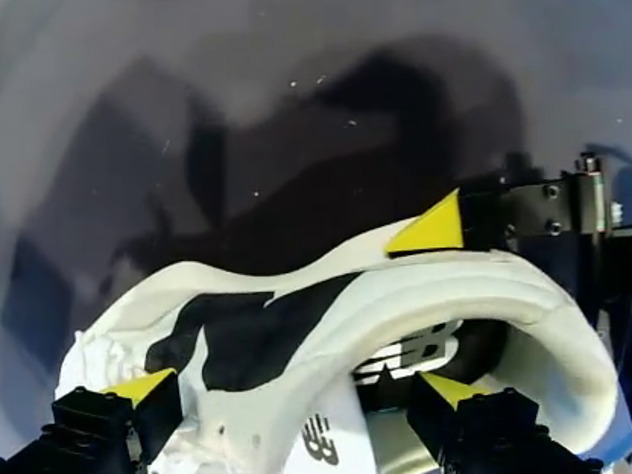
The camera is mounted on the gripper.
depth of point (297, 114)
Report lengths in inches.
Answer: Depth: 6.1 inches.
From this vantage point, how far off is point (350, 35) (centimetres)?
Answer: Maybe 14.4 centimetres.
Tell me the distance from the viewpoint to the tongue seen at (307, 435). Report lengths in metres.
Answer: Its depth is about 0.089 metres.
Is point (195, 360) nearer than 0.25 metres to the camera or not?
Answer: Yep
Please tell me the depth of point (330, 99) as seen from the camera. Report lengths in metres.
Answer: About 0.152 metres.
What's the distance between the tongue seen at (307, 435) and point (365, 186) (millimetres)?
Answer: Estimated: 118 millimetres.
